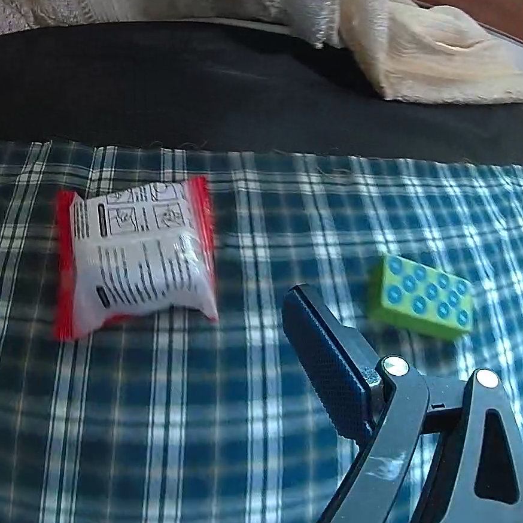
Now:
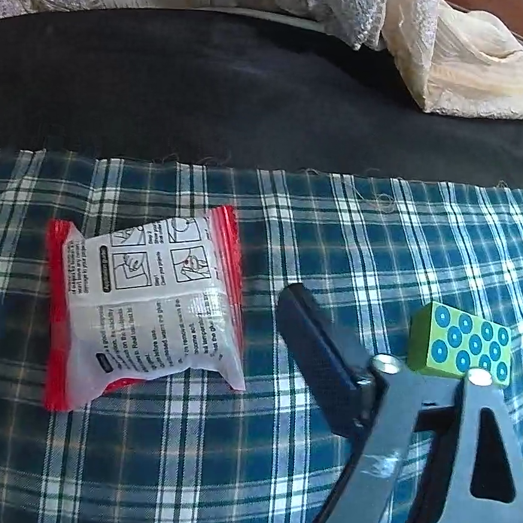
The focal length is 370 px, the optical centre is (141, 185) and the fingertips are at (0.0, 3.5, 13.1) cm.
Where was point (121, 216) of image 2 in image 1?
[116, 189]
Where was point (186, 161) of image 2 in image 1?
[169, 146]
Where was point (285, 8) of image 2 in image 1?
[255, 15]
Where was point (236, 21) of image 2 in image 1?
[213, 30]
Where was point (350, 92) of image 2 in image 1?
[314, 85]
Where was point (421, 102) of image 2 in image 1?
[381, 91]
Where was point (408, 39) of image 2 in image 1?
[363, 36]
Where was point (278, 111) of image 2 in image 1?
[248, 104]
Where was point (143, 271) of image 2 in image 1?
[132, 221]
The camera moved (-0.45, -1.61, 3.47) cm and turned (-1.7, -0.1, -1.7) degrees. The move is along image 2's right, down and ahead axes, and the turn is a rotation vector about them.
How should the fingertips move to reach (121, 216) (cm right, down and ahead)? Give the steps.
In image 1: (116, 189)
Lens distortion: small
Without the rotation = (116, 189) rotated by (1.7, 0.1, 1.7) degrees = (117, 177)
Shift in y = 177 - 216 = -39 px
Pixels from centre = 177 - 185 = -8 px
Depth = (focal length · move down - pixels from centre · move ahead) / shift = (370 · (-1.61) - (-8) · 3.47) / (-39) = (-595.7 - (-27.76)) / (-39) = -567.94 / (-39) = 14.6 cm
Right of the camera = (x - centre x) · depth / focal length = (121 - 141) · 14.6 / 370 = -0.8 cm
Down from the camera = (y - centre y) · depth / focal length = (216 - 185) · 14.6 / 370 = 1.2 cm
From the fingertips = (right, down, depth) - fingertips = (-0.8, 1.2, 14.6) - (0.0, 3.5, 13.1) = (-0.8, -2.3, 1.5) cm
Between the fingers? no
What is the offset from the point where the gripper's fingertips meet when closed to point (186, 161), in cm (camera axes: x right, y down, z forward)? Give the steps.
In image 1: (169, 146)
Lens distortion: small
Without the rotation = (169, 146) rotated by (1.7, 0.1, 1.7) degrees = (171, 136)
Shift in y = 136 - 161 = -25 px
Pixels from centre = 136 - 185 = -49 px
Depth = (focal length · move down - pixels from centre · move ahead) / shift = (370 · (-1.61) - (-49) · 3.47) / (-25) = (-595.7 - (-170.03)) / (-25) = -425.67 / (-25) = 17.0 cm
Right of the camera = (x - centre x) · depth / focal length = (186 - 141) · 17.0 / 370 = 2.1 cm
Down from the camera = (y - centre y) · depth / focal length = (161 - 185) · 17.0 / 370 = -1.1 cm
From the fingertips = (right, down, depth) - fingertips = (2.1, -1.1, 17.0) - (0.0, 3.5, 13.1) = (2.1, -4.6, 3.9) cm
Between the fingers? no
